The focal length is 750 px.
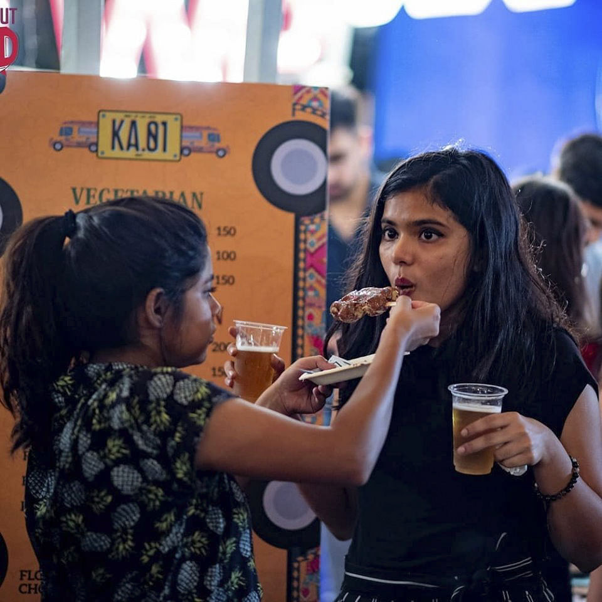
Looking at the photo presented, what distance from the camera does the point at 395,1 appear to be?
5559 mm

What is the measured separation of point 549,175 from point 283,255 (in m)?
3.31

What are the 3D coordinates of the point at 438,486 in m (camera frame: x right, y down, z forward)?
(0.35, 0.48, 1.93)

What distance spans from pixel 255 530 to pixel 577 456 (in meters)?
1.23

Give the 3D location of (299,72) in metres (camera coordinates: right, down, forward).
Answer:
(-0.01, -1.76, 5.78)

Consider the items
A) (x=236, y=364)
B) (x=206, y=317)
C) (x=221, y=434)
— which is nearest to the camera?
(x=221, y=434)

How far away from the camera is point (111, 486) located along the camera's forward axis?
4.96 feet

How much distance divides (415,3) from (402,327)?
4.51 m

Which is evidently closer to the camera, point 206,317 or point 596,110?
point 206,317

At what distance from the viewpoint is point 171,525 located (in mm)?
1527

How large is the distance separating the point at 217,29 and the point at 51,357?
2099 millimetres

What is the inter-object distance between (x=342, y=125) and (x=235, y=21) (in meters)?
1.80

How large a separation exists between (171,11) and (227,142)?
1626mm

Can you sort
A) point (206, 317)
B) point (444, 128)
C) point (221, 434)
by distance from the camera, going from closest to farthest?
1. point (221, 434)
2. point (206, 317)
3. point (444, 128)

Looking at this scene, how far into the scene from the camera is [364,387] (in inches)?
61.7

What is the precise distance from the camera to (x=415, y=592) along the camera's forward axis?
1.82 m

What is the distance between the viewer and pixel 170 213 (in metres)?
1.76

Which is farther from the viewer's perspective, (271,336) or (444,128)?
(444,128)

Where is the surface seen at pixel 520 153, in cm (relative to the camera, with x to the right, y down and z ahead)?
(165, -110, 561)

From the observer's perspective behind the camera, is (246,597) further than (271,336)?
No

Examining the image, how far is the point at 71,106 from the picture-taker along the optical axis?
2592 mm

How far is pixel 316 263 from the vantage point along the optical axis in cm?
266

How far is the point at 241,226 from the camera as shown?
266 centimetres
